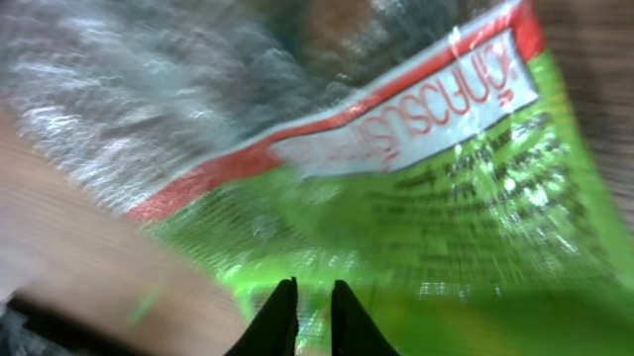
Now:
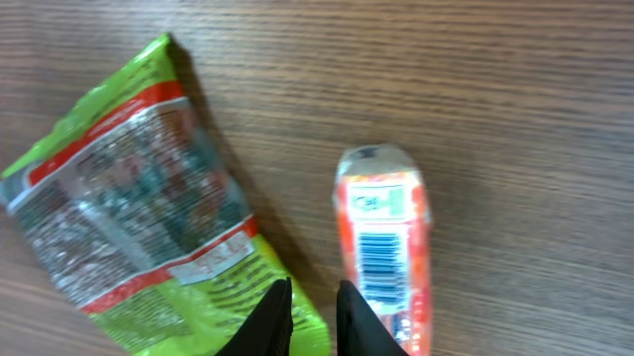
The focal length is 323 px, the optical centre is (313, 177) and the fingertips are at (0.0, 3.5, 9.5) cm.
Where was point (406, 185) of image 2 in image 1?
out of view
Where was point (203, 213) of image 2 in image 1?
out of view
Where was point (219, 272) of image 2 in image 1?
[422, 156]
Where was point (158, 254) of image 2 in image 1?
[247, 112]
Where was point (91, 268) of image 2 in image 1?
[120, 147]
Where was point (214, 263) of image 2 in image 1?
[409, 133]
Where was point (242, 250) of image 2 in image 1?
[496, 97]
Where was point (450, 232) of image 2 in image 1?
out of view
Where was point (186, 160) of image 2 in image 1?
out of view
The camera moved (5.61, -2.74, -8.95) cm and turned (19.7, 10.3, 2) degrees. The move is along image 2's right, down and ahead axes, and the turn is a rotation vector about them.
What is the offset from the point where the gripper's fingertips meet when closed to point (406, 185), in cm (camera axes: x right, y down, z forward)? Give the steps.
Match in image 1: out of view, so can't triangulate
Depth by eye ≈ 9.1 cm
Right of the camera = (x - centre x) × depth / focal length = (406 - 313) × 9.1 / 323 = 2.6 cm
Down from the camera = (y - centre y) × depth / focal length = (185 - 177) × 9.1 / 323 = 0.2 cm
From the fingertips = (right, down, depth) - fingertips = (2.6, 0.2, 9.1) - (0.0, 3.5, 9.5) = (2.6, -3.3, -0.4) cm
Would closing now pinch that exact spot? no
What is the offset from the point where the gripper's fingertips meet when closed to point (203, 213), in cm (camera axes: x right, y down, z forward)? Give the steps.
Match in image 1: out of view, so can't triangulate
Depth by eye ≈ 14.9 cm
Right of the camera = (x - centre x) × depth / focal length = (203 - 313) × 14.9 / 323 = -5.1 cm
Down from the camera = (y - centre y) × depth / focal length = (213 - 177) × 14.9 / 323 = 1.7 cm
From the fingertips = (right, down, depth) - fingertips = (-5.1, 1.7, 14.9) - (0.0, 3.5, 9.5) = (-5.1, -1.8, 5.4) cm
Would closing now pinch that exact spot? no
